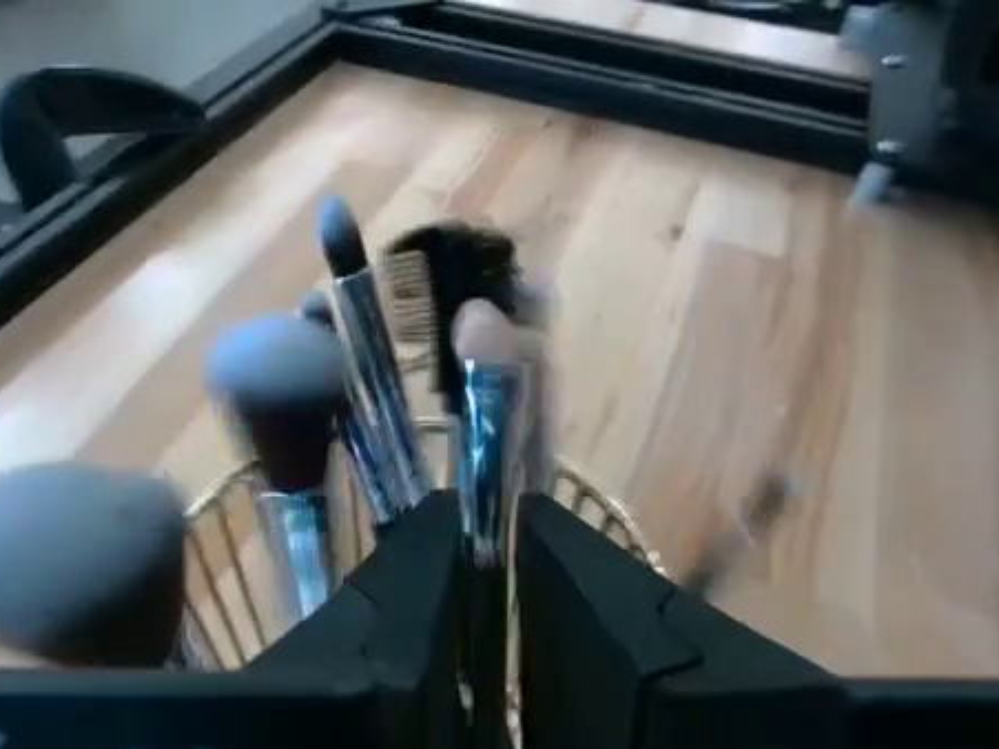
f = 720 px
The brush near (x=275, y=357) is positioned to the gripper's left.
